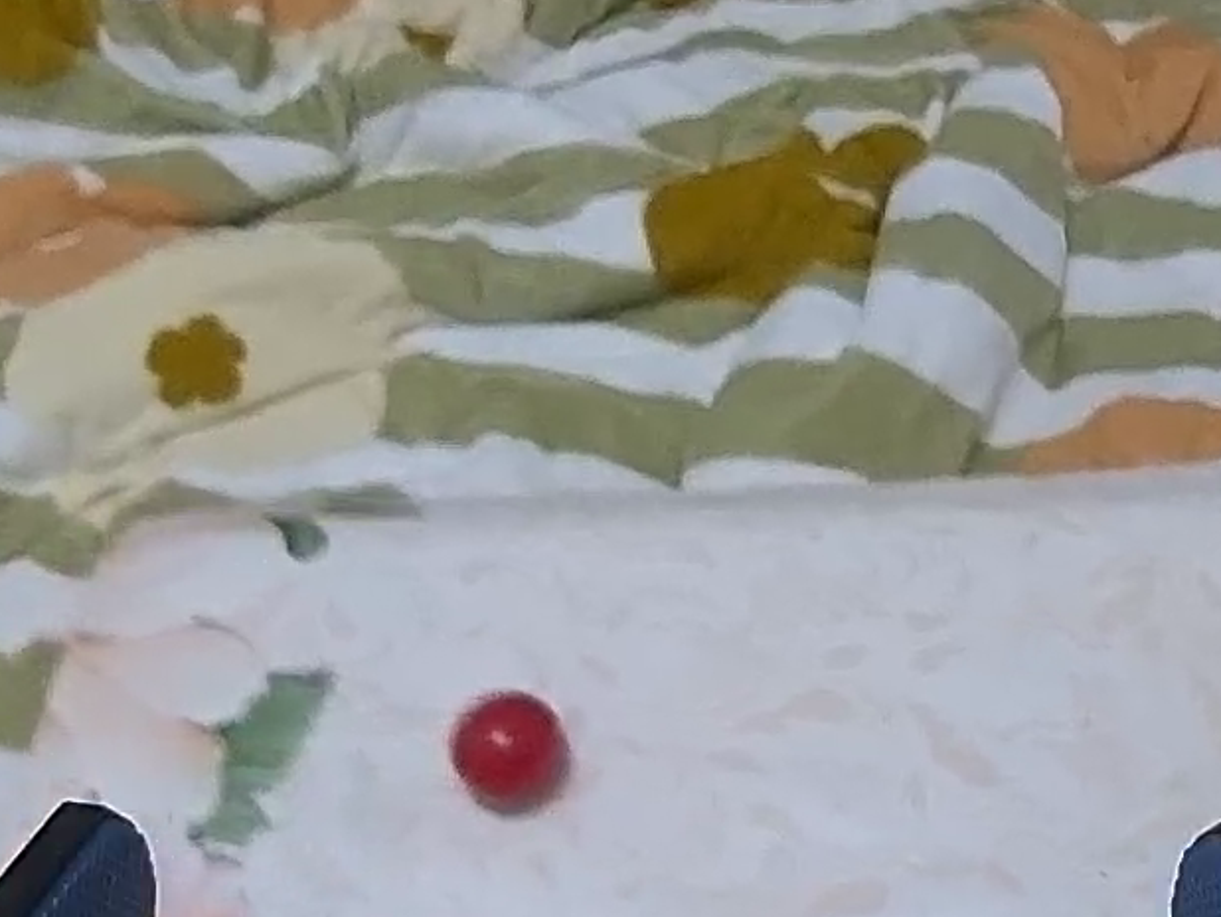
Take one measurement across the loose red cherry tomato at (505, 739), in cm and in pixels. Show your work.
Actual size: about 3.6 cm
Edge pixels: (491, 695), (529, 811)
Size in pixels = sqrt((529 - 491)^2 + (811 - 695)^2) = 122 px
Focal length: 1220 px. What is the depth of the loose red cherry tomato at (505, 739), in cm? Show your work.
Depth = focal length * actual size / size in pixels = 1220 * 3.6 / 122 = 36.0 cm
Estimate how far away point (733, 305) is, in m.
0.758
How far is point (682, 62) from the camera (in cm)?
95.7
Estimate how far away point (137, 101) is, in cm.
89.6
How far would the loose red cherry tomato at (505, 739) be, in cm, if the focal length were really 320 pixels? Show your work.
Depth = focal length * actual size / size in pixels = 320 * 3.6 / 122 = 9.4 cm
